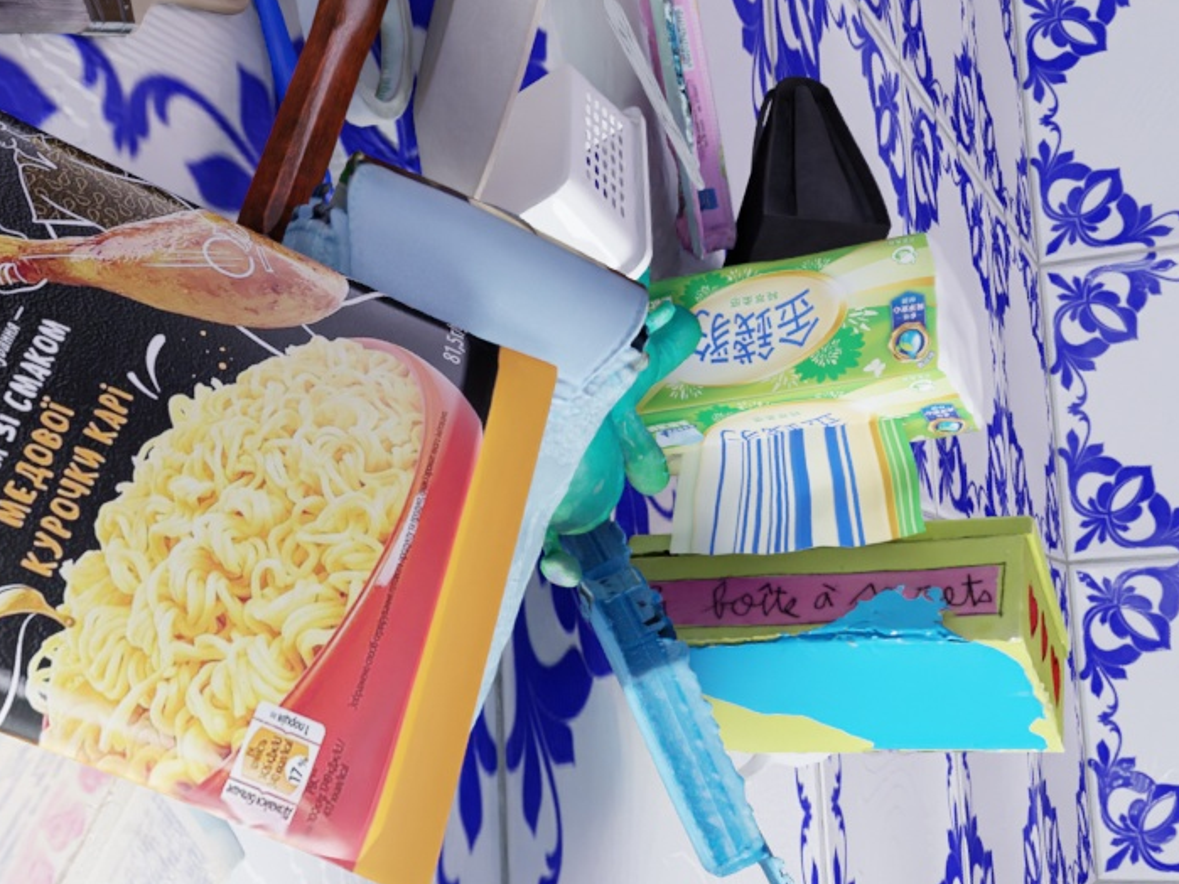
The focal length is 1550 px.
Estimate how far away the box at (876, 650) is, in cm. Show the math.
Edges: (679, 637), (1063, 617)
Real size ≈ 20.4 cm
Apparent size = sqrt((1063 - 679)^2 + (637 - 617)^2) = 385 px
Distance from the camera = focal length * real size / apparent size = 1550 * 20.4 / 385 = 82.1 cm
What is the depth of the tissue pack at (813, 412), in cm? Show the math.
Edges: (638, 410), (989, 410)
Real size ≈ 18.4 cm
Apparent size = 989 - 638 = 351 px
Distance from the camera = focal length * real size / apparent size = 1550 * 18.4 / 351 = 81.3 cm
